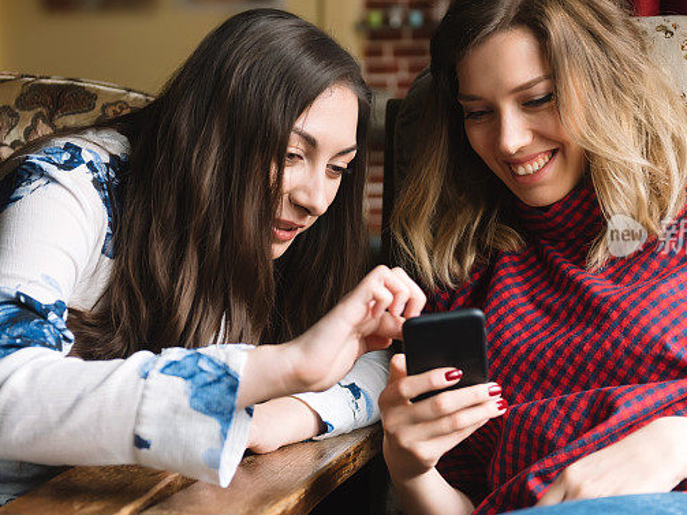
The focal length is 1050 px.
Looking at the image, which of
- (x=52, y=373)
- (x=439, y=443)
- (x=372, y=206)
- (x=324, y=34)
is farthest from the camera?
(x=372, y=206)

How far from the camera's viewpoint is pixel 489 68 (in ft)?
4.38

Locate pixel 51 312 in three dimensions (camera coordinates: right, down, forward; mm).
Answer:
(-299, 56, 1080)

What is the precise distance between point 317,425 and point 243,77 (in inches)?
17.6

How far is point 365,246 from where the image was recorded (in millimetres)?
1590

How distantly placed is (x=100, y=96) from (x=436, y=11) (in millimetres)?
4337

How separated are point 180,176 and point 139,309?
18 centimetres

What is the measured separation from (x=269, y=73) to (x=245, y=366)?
0.45 metres

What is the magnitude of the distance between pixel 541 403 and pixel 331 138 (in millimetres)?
426

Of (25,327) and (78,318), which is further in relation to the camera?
(78,318)

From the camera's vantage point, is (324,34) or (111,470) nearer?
(111,470)

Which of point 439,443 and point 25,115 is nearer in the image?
point 439,443

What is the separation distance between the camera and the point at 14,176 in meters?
1.19

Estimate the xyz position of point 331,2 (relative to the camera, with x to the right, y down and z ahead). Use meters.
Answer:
(-0.07, -1.41, 5.75)

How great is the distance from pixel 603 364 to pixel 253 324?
455 mm

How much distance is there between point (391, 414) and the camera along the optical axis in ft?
3.94

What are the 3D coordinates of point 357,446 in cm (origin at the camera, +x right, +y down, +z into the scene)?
(2, 23, 130)

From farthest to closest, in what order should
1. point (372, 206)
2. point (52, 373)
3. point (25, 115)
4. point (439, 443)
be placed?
point (372, 206) > point (25, 115) > point (439, 443) > point (52, 373)

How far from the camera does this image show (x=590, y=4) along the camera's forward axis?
138 cm

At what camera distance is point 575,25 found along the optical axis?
134 centimetres

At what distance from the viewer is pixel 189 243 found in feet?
4.38

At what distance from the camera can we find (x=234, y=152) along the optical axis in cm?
133

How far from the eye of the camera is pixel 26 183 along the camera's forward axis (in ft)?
3.86
